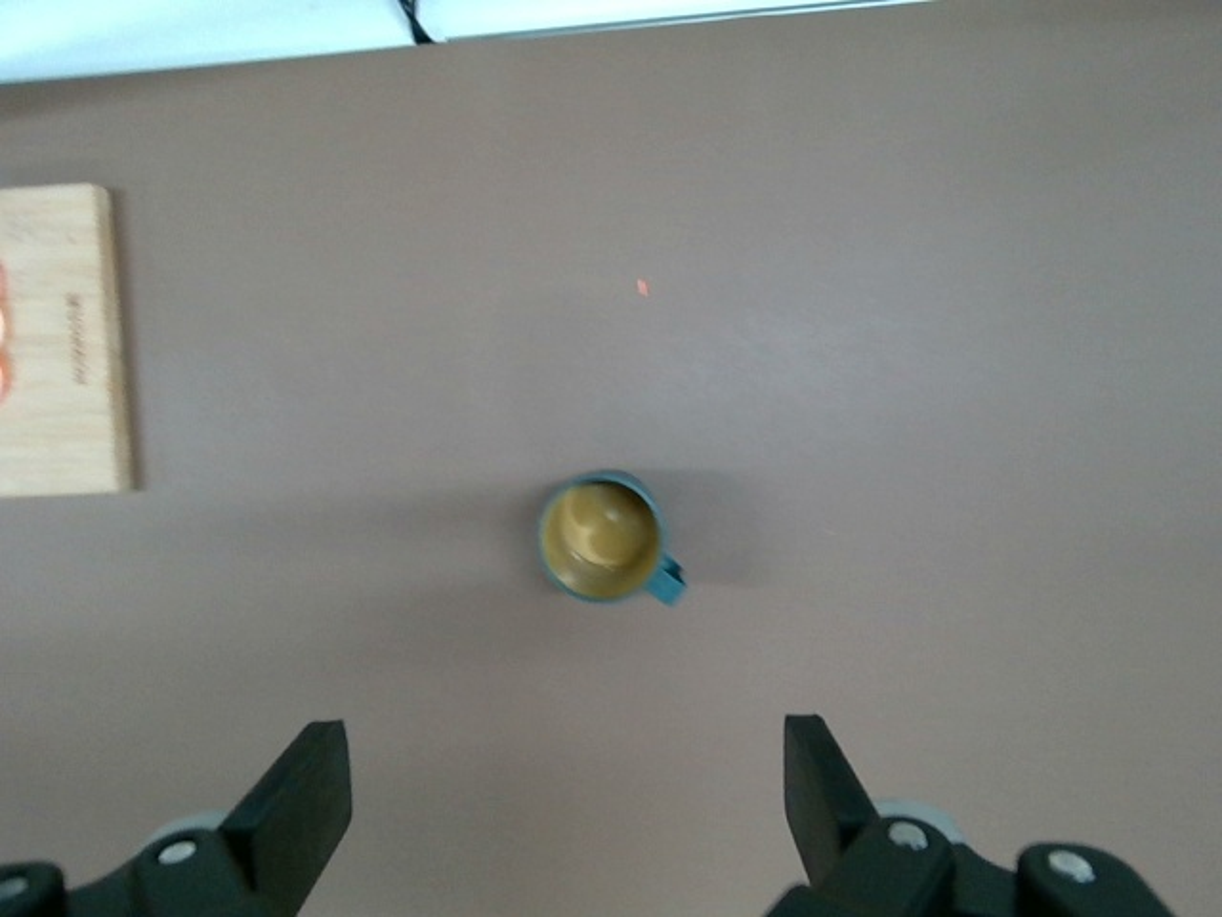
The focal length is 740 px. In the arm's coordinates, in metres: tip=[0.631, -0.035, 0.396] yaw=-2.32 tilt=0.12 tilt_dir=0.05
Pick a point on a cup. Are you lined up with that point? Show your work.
Cup: pixel (600, 524)
Where the gripper would land: (643, 526)
Gap right in the image ≈ -0.032 m
Gap up in the image ≈ 0.002 m
Image right, in the arm's axes = (cos(yaw), sin(yaw)) = (cos(-2.32), sin(-2.32)) = (-0.681, -0.732)
Image up, in the arm's axes = (-sin(yaw), cos(yaw)) = (0.732, -0.681)
Move = gap right · image right + gap up · image up = -0.032 · (-0.681, -0.732) + 0.002 · (0.732, -0.681) = (0.023, 0.022) m
Goal = tip + move = (0.631, -0.035) + (0.023, 0.022) = (0.654, -0.013) m
Length of the move = √(0.023² + 0.022²) = 0.032 m
Lined up (within 0.02 m)? 0.032 ≥ 0.02, so no
